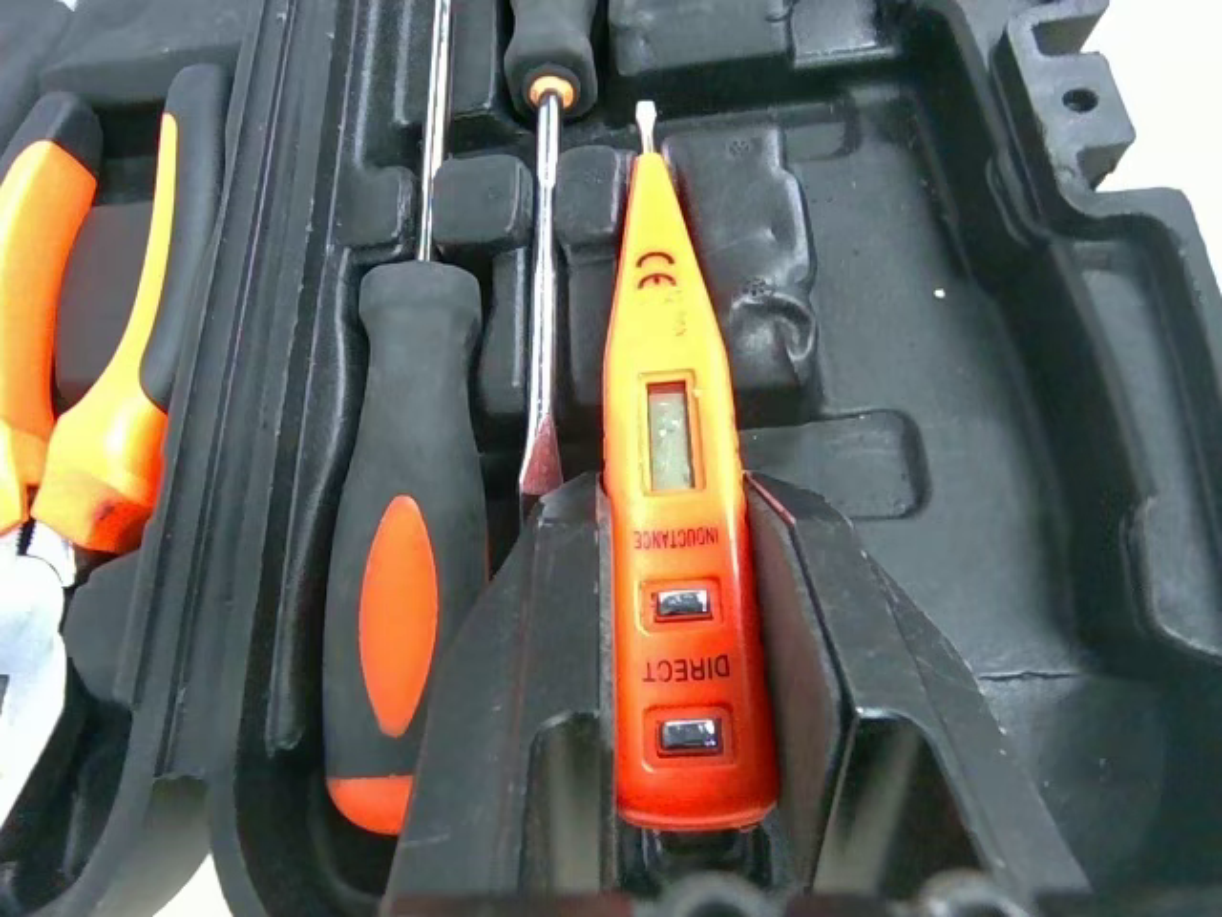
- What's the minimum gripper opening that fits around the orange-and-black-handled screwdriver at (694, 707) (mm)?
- 16 mm.
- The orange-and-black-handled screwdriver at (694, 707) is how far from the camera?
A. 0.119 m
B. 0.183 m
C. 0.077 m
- C. 0.077 m
